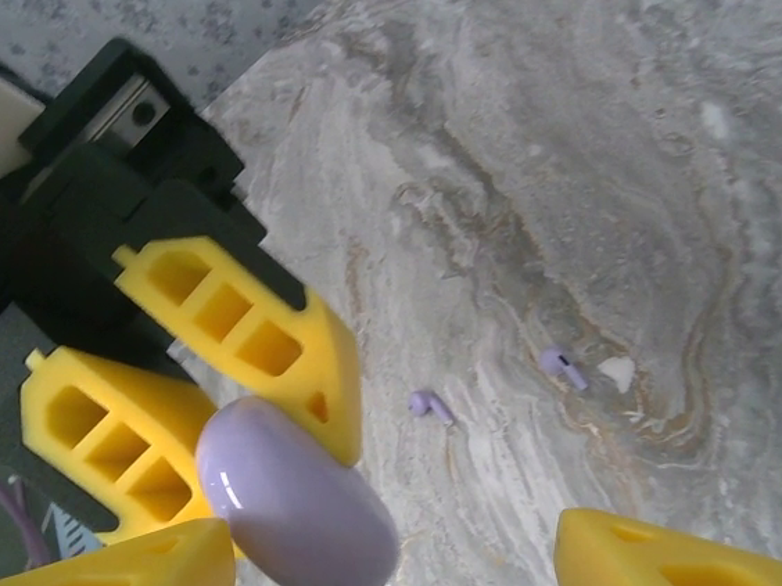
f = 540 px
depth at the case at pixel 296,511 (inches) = 3.7
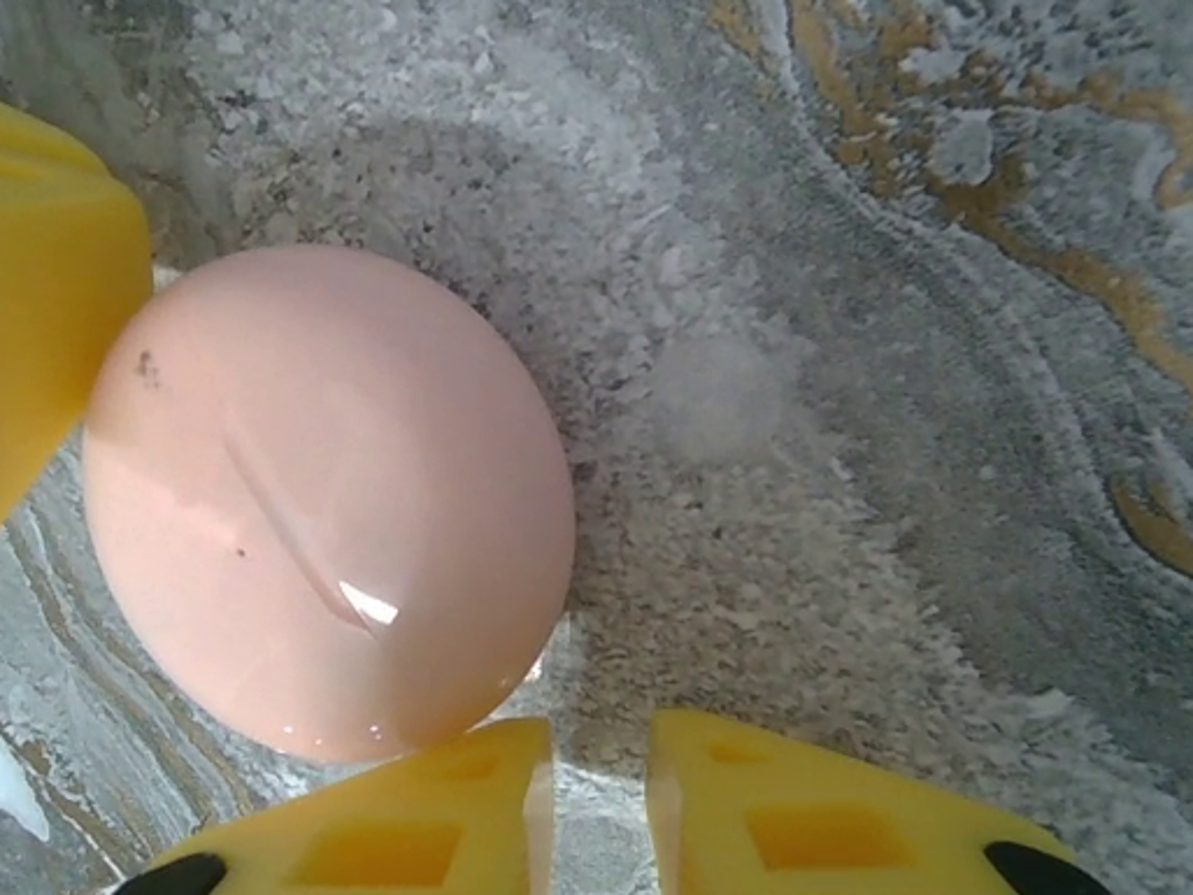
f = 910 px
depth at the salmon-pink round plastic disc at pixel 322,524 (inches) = 2.9
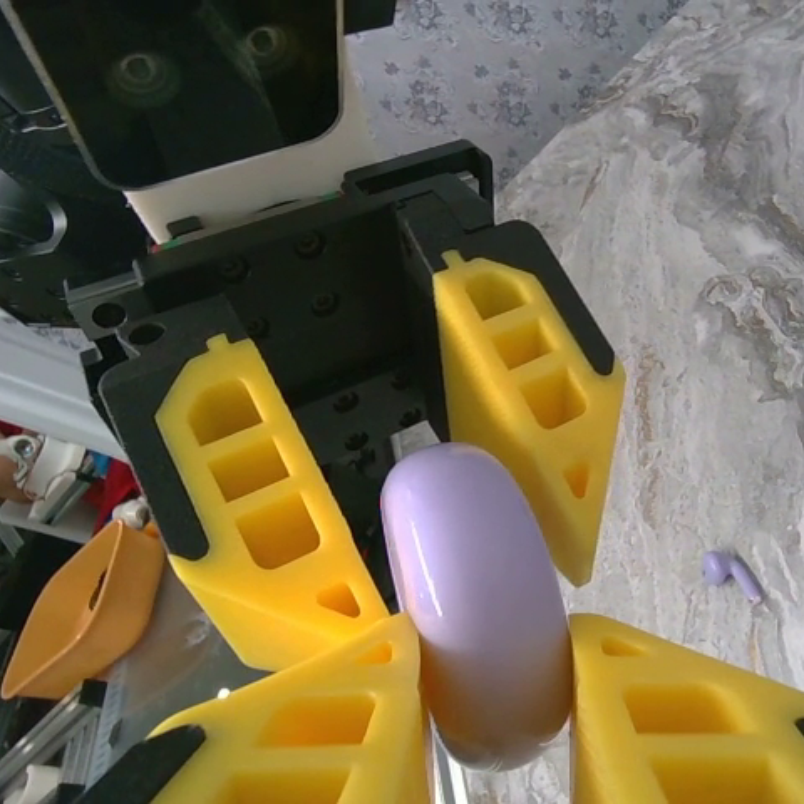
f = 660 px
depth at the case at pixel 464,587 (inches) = 3.1
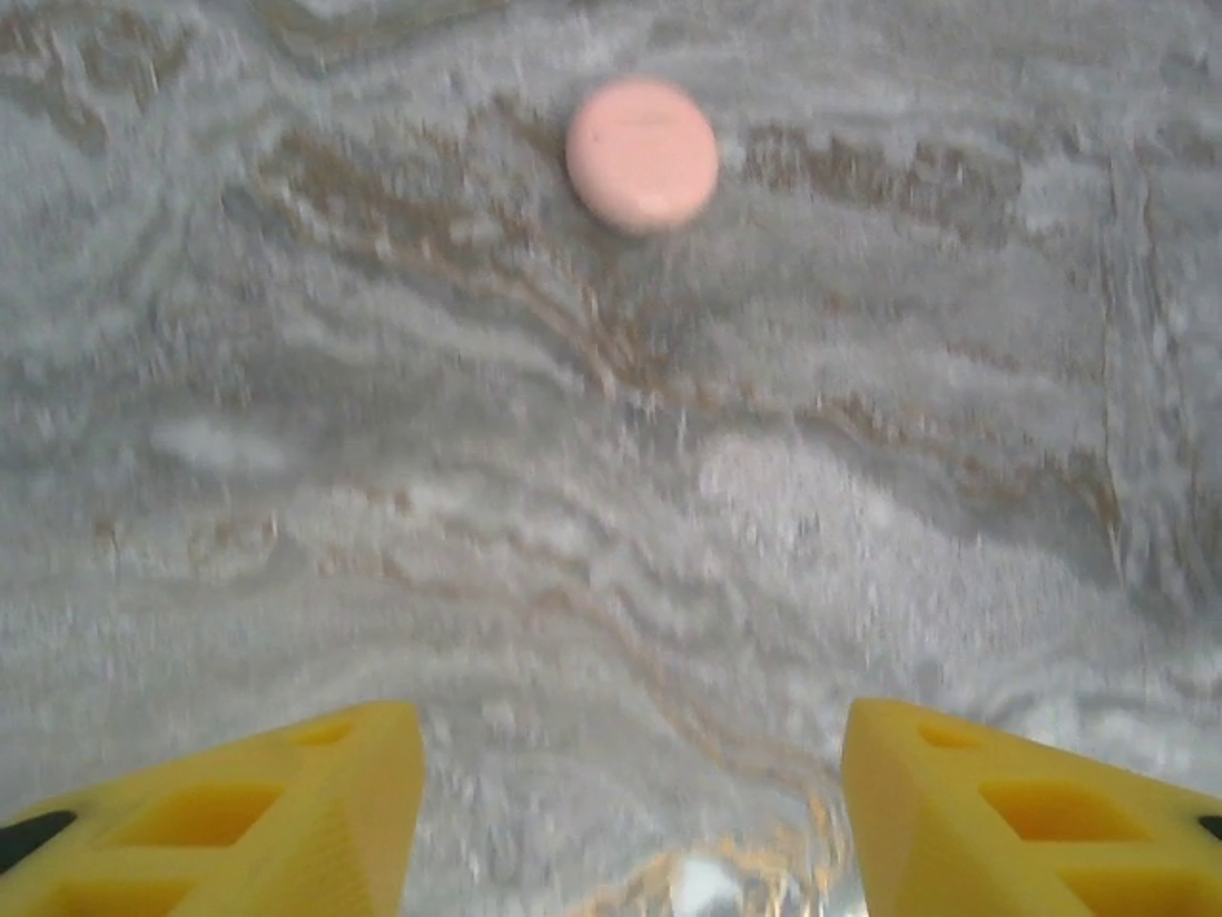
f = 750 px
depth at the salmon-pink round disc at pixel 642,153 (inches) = 9.0
